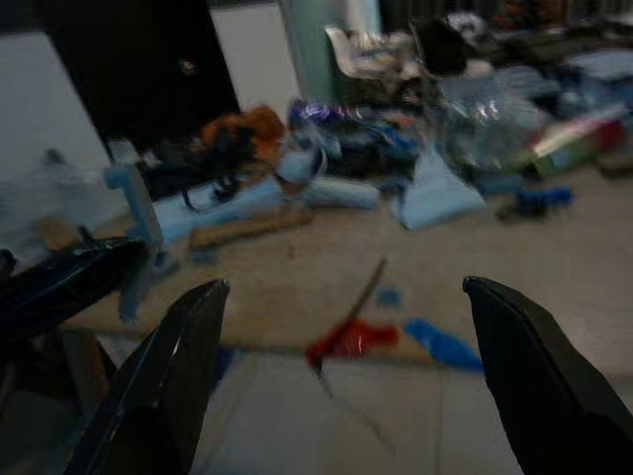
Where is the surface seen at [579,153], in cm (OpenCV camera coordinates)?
(27.9, -8.2, 42.5)

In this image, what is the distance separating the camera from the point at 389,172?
511 mm

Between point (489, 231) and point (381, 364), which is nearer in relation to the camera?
point (381, 364)

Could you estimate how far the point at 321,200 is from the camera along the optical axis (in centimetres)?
50.7

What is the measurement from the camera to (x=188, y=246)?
0.485 metres

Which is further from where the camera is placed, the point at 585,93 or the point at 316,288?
the point at 585,93

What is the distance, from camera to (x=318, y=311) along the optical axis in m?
0.337

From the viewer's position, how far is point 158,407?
0.067 metres

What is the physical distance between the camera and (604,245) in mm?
326

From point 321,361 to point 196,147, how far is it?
1.455ft

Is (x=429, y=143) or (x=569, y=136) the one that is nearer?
(x=569, y=136)

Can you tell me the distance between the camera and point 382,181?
495 mm

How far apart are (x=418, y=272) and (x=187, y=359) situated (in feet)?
0.967

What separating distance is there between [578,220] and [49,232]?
2.085ft

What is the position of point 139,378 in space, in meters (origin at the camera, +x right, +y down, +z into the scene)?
(-0.031, 0.026, 0.071)

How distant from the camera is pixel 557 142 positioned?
416 millimetres

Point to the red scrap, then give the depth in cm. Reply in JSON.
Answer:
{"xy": [350, 338], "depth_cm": 29.9}

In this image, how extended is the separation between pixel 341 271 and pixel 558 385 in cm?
31.3
